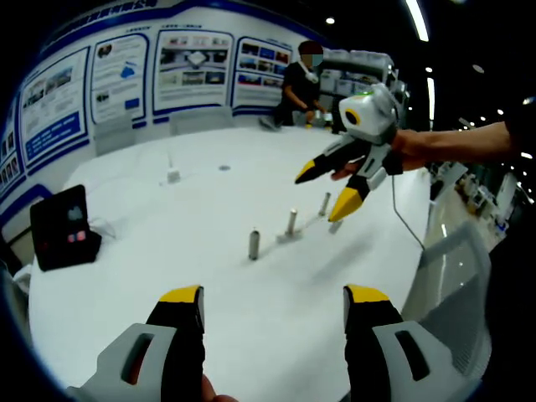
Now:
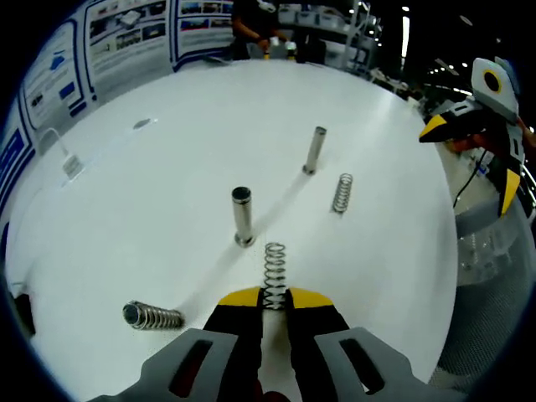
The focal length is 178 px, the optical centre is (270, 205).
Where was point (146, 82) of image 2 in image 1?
[212, 128]
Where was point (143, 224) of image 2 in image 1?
[239, 220]
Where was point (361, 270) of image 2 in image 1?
[338, 256]
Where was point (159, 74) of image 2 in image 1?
[223, 125]
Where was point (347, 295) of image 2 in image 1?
[329, 263]
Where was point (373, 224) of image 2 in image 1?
[349, 241]
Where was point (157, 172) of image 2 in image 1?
[244, 199]
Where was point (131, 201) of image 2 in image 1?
[230, 209]
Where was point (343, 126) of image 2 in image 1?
hidden
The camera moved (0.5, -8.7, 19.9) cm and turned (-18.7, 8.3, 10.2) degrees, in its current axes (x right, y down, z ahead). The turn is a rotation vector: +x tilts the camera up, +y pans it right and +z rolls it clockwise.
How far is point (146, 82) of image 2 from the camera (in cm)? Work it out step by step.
Match in image 1: (212, 128)
Lens distortion: too large to triangulate
Depth by eye ≈ 55.6 cm
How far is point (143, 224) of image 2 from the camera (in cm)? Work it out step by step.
Match in image 1: (239, 220)
Lens distortion: too large to triangulate
Depth by eye ≈ 14.1 cm
